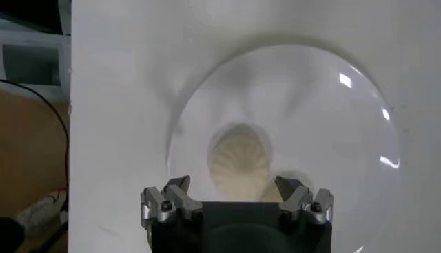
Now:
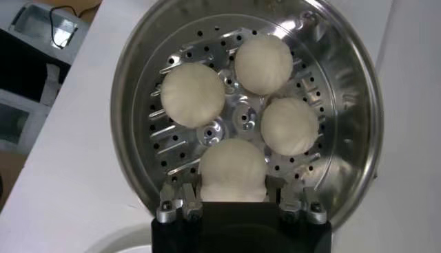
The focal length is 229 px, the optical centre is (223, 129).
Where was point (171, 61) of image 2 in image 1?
out of view
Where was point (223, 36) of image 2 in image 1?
out of view
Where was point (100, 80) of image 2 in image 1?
out of view
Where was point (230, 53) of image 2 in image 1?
out of view
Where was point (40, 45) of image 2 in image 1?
out of view
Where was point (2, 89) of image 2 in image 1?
[20, 28]
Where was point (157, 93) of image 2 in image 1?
out of view
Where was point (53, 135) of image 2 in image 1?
out of view
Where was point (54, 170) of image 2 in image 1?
out of view
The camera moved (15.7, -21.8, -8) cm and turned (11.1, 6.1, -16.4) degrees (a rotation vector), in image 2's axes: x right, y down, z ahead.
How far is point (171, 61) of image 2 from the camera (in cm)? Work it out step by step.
Same point in image 1: out of view, so can't triangulate
Estimated depth ≈ 28.8 cm
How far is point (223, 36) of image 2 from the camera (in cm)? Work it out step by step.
Same point in image 1: out of view, so can't triangulate
Estimated depth ≈ 30.6 cm
